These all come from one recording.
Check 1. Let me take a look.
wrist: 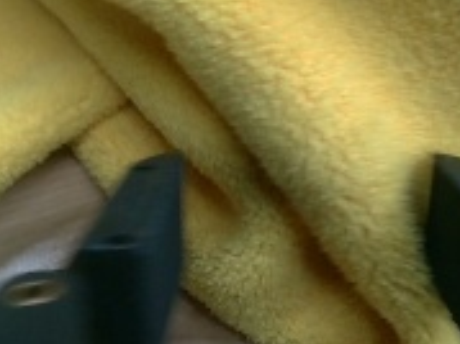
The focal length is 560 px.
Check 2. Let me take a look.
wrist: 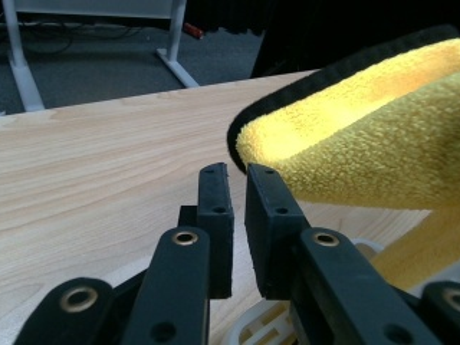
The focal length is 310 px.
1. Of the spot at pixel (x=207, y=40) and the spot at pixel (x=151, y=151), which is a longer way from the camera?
the spot at pixel (x=207, y=40)
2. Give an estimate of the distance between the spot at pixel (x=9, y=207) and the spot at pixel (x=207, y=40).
210.3 cm
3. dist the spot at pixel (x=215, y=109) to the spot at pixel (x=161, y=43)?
168.1 cm
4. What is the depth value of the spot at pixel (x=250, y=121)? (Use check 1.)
9.3 cm
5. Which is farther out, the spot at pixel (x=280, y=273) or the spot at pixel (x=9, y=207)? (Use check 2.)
the spot at pixel (x=9, y=207)
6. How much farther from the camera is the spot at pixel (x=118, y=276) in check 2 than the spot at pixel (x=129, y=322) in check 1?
13.2 cm
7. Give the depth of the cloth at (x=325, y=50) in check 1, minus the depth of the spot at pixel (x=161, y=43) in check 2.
-176.2 cm
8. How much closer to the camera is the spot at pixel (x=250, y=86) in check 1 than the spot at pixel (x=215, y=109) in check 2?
28.8 cm
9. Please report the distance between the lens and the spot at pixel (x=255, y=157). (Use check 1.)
10.3 cm
